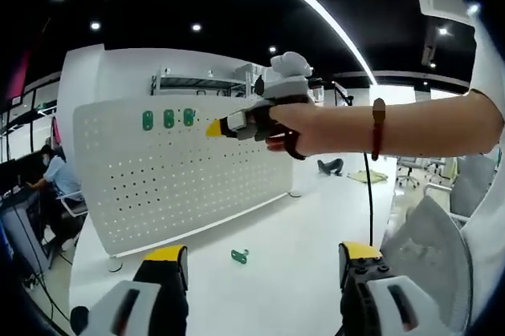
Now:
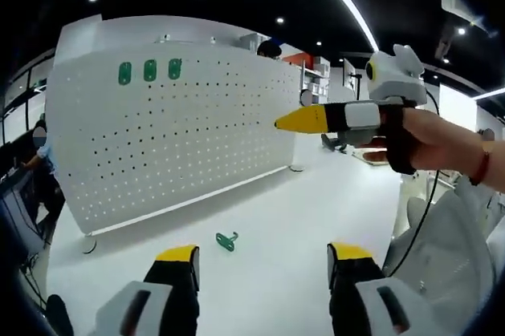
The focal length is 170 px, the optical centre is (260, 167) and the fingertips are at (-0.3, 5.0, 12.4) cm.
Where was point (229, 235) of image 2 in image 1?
[242, 252]
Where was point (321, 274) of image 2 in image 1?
[328, 283]
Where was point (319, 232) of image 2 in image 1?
[322, 247]
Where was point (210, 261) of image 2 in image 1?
[226, 275]
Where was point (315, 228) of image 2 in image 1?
[318, 243]
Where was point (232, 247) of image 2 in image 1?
[245, 261]
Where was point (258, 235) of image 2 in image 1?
[266, 251]
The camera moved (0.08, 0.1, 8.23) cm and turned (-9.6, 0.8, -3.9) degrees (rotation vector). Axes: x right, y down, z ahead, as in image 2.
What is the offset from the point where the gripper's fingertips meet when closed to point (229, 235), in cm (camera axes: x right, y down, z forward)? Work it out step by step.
In image 1: (242, 252)
Lens distortion: too large to triangulate
Depth by eye ≈ 30.9 cm
Right of the camera ≈ -6.1 cm
Down from the camera ≈ 13.4 cm
Offset = (right, down, depth) − fingertips = (-6.1, 13.4, 30.9) − (-0.3, 5.0, 12.4) = (-5.8, 8.4, 18.5) cm
Would closing now pinch that exact spot? no
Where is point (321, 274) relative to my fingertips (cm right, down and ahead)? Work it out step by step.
In image 1: (328, 283)
Lens distortion: too large to triangulate
Depth by eye ≈ 22.6 cm
Right of the camera ≈ 10.0 cm
Down from the camera ≈ 17.7 cm
Offset = (right, down, depth) − fingertips = (10.0, 17.7, 22.6) − (-0.3, 5.0, 12.4) = (10.3, 12.7, 10.2) cm
Would closing now pinch that exact spot? no
